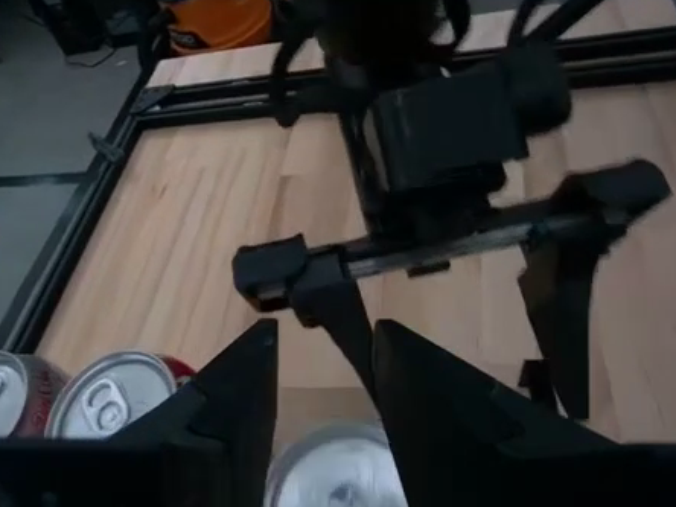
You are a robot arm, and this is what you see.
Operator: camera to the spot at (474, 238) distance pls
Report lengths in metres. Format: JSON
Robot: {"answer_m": 0.223}
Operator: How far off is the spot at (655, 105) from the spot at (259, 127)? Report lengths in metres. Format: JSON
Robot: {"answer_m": 0.469}
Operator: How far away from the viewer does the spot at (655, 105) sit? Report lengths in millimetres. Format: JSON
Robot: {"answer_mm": 576}
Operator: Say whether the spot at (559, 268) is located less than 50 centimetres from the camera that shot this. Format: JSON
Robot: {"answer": true}
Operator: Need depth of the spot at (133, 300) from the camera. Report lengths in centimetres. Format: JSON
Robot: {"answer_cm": 53.9}
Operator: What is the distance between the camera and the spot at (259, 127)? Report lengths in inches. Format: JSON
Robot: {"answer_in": 27.0}
